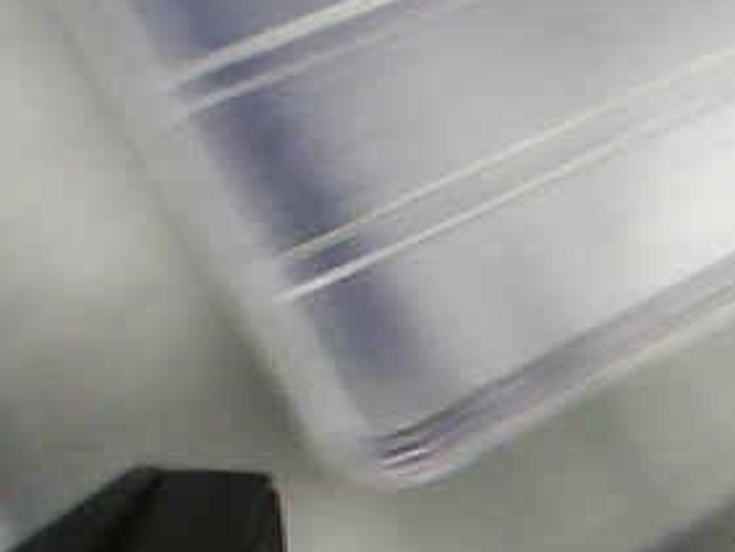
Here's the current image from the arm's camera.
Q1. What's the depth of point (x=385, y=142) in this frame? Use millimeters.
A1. 313

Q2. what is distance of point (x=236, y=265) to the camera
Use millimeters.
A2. 300

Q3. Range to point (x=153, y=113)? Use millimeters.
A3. 300

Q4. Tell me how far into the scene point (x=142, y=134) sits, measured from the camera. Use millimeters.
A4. 299

